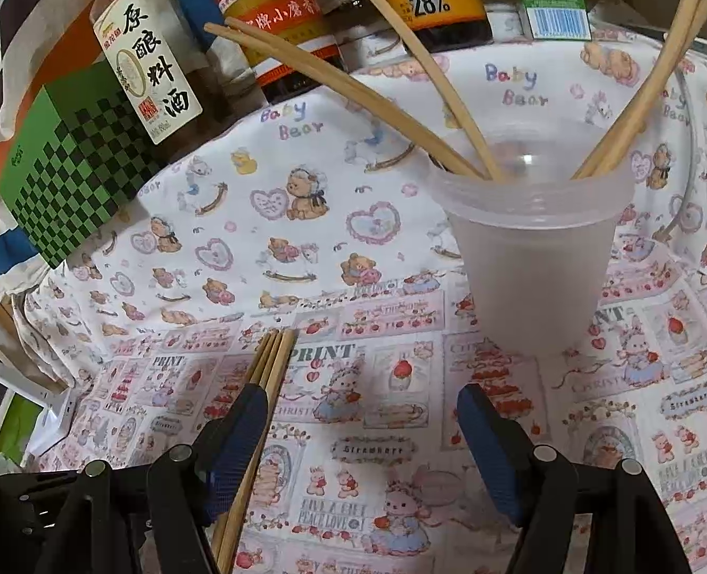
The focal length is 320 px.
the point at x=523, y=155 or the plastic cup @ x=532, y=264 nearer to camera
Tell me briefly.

Should be the plastic cup @ x=532, y=264.

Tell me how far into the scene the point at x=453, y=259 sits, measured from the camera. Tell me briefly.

Somewhere near 23.0 centimetres.

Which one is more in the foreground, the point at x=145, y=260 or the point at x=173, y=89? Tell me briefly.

The point at x=173, y=89 is closer.

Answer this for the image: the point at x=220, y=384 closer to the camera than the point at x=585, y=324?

Nope.

